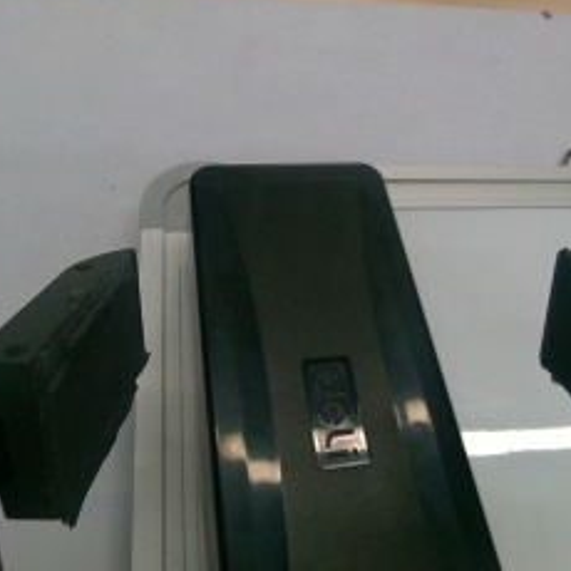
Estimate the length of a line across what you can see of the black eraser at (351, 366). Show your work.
True size ≈ 4.8 cm
Endpoints: (204, 377), (435, 361)
Size in the image = √((435 - 204)² + (377 - 361)²) = 232 px
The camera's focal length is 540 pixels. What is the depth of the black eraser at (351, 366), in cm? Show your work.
Depth = focal length × true size / size in the image = 540 × 4.8 / 232 = 11.2 cm
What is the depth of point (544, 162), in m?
0.205
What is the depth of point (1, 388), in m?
0.064
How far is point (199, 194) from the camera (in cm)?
12.8
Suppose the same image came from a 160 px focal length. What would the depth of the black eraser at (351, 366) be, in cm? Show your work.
Depth = focal length × true size / size in the image = 160 × 4.8 / 232 = 3.3 cm
